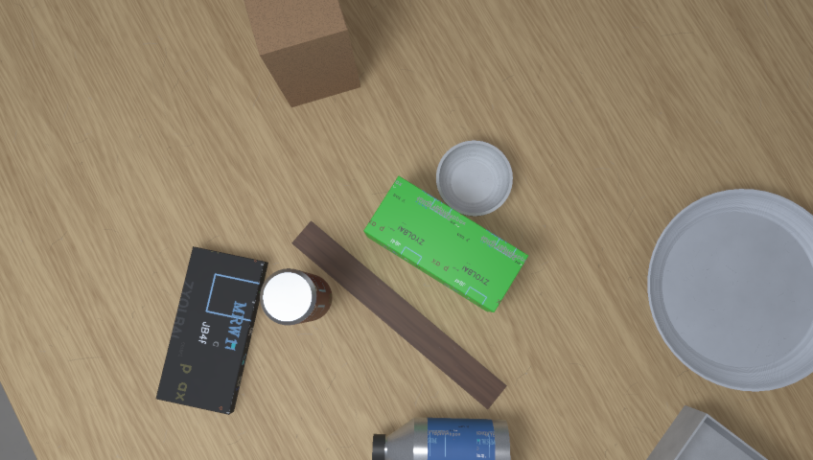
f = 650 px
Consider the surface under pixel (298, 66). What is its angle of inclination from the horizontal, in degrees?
90
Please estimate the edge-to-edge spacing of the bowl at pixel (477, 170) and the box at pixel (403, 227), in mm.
6
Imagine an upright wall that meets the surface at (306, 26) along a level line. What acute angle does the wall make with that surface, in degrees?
90
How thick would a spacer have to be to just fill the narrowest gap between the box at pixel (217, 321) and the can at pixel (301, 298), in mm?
28
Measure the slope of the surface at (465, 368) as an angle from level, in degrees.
0
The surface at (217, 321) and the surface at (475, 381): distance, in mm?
292
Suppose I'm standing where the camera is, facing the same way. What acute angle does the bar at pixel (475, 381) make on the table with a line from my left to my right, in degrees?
40
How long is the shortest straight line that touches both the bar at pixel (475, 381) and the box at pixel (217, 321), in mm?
34
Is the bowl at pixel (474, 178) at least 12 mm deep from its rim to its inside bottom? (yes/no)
yes
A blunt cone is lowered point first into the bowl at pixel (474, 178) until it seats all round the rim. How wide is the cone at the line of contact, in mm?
79
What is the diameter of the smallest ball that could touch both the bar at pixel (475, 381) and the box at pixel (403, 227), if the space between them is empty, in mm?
27
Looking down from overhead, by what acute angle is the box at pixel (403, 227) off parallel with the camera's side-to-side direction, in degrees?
32
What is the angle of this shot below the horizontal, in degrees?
84
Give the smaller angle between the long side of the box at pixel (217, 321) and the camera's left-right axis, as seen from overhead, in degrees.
78
